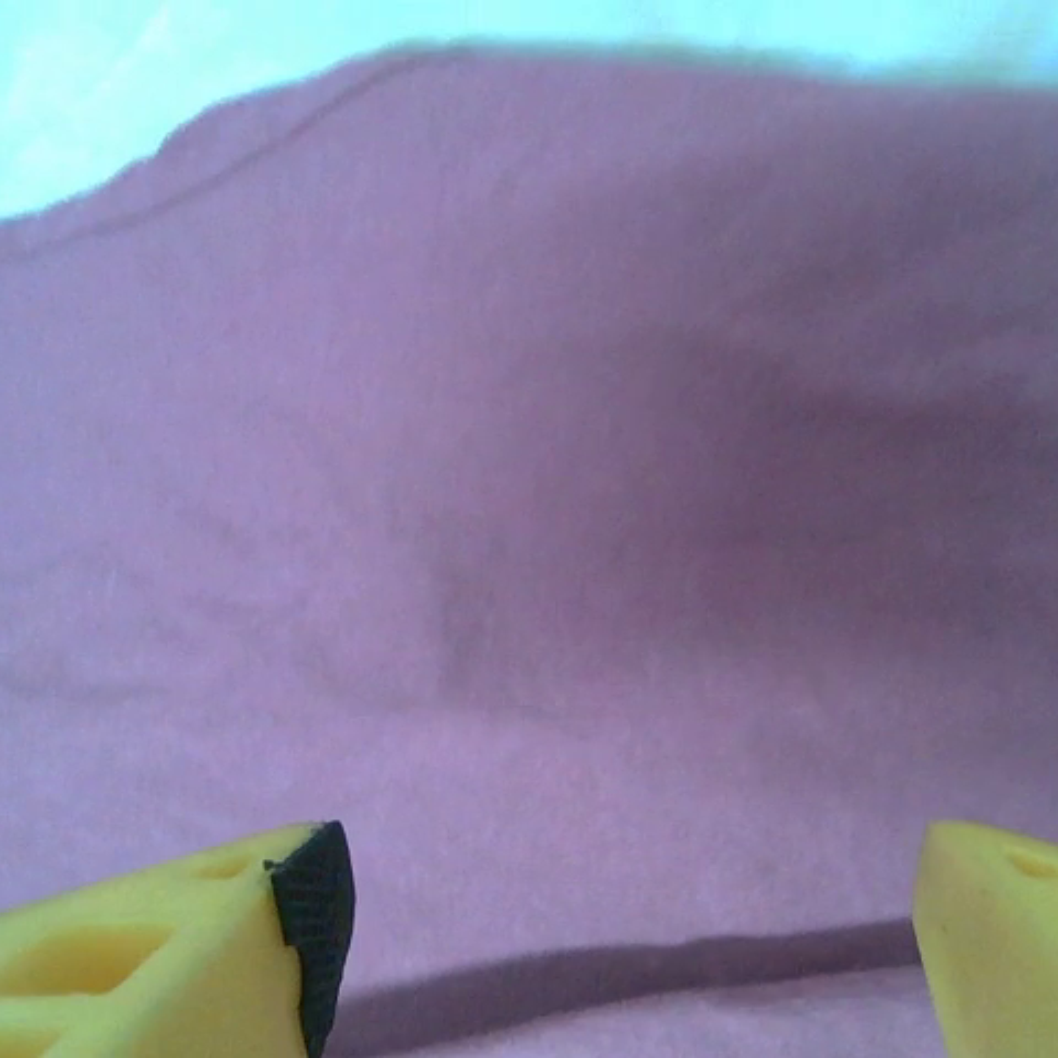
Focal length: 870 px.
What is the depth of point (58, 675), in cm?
19.9
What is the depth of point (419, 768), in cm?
16.3
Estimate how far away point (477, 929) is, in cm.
15.7
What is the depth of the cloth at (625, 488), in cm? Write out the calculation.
Real span ~ 15.6 cm
Endpoints: (625, 62), (625, 942)
Span in pixels = 942 - 62 = 880 px
Depth = focal length * real span / span in pixels = 870 * 15.6 / 880 = 15.4 cm
